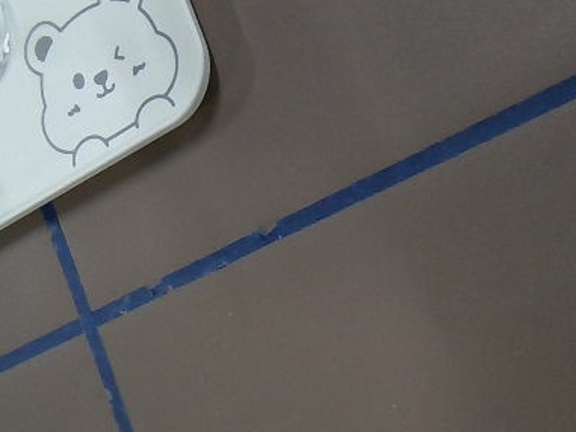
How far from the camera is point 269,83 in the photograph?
0.375 m

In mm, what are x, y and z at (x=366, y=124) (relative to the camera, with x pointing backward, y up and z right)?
(-351, 45, 39)

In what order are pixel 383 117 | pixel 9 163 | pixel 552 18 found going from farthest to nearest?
pixel 9 163
pixel 383 117
pixel 552 18

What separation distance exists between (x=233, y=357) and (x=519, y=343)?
153mm

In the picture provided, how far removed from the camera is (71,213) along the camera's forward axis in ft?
1.414

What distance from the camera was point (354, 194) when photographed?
0.352 meters

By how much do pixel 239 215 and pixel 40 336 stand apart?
0.160 meters

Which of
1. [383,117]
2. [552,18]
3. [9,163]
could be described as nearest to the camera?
[552,18]

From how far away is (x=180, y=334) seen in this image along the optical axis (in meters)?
0.396

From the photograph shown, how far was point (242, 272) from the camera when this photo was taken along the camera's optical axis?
0.379m

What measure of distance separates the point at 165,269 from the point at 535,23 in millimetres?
232

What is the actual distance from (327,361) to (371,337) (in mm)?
28

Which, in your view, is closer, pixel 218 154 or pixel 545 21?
pixel 545 21

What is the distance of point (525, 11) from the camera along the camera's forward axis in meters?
0.319

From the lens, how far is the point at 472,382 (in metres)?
0.323

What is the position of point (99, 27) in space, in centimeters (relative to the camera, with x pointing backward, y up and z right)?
(-42.2, 10.8, -10.9)

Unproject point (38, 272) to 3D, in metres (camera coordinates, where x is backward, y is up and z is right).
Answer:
(-0.442, -0.036, -0.154)

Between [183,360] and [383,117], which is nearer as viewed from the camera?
[383,117]

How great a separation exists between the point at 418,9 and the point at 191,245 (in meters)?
0.172

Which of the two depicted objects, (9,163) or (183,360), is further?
(9,163)

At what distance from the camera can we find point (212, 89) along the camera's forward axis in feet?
1.281

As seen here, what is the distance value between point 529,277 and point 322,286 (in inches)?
4.08

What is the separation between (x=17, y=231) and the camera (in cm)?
45.0
